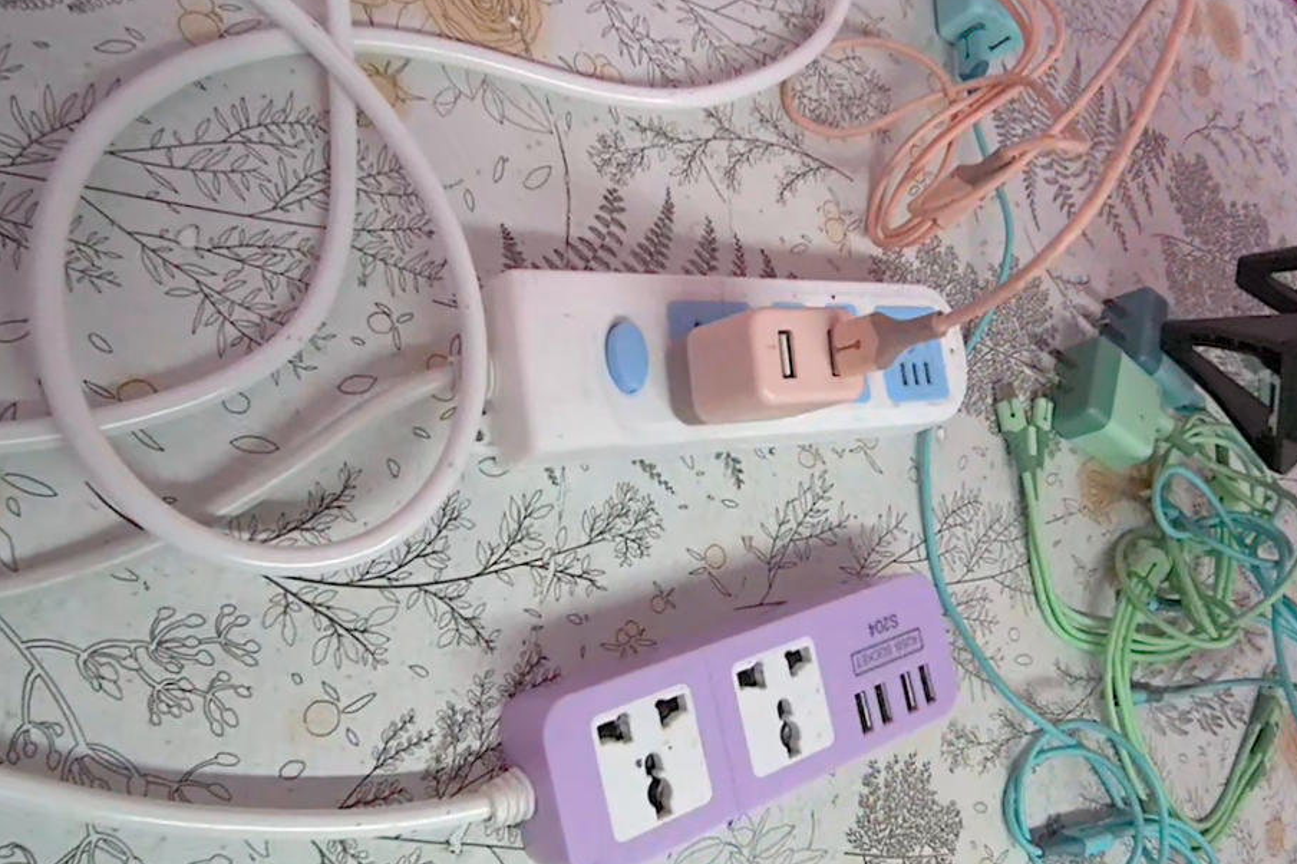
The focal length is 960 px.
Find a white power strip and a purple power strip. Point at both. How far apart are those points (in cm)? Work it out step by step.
White power strip: pixel (588, 366), depth ≈ 28.2 cm
Purple power strip: pixel (599, 738), depth ≈ 26.8 cm
Gap across the image ≈ 9.8 cm
Depth gap = 28.2 - 26.8 = 1.4 cm
Total distance = √(gap across the image² + depth gap²) = √(9.8² + 1.4²) = 9.9 cm
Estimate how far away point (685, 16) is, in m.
0.360
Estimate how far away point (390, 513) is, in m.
0.274
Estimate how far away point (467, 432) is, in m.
0.266
